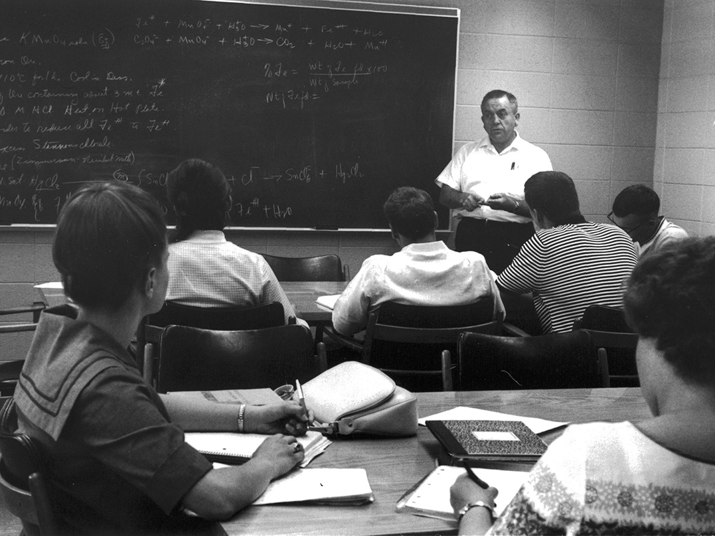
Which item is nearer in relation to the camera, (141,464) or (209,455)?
(141,464)

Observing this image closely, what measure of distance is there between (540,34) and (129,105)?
2.55 metres

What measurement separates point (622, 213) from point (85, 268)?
323 cm

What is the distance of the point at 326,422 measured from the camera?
5.61 ft

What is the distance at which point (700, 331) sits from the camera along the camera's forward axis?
1.02 meters

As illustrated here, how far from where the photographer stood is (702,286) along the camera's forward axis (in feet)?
3.34

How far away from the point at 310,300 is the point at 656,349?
2.55 metres

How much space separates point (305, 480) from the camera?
143cm

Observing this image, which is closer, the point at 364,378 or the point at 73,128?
the point at 364,378

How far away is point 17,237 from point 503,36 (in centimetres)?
311

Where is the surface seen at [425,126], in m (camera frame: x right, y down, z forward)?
(0.41, -0.86, 5.15)

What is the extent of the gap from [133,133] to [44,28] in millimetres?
713

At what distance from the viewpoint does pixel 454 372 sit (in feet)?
10.7

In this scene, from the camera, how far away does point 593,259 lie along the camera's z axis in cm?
333

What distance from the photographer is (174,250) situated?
9.51 ft

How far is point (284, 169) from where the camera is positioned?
4978mm

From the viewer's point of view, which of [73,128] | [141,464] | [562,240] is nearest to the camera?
[141,464]

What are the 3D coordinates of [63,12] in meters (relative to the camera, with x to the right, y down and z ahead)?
(-1.59, -1.38, 4.55)

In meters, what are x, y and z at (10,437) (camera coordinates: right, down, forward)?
(-0.49, 0.24, 1.18)

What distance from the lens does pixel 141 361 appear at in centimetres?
306

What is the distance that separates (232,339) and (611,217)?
2.78 metres

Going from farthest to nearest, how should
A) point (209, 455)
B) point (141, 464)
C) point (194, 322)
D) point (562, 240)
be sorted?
point (562, 240)
point (194, 322)
point (209, 455)
point (141, 464)
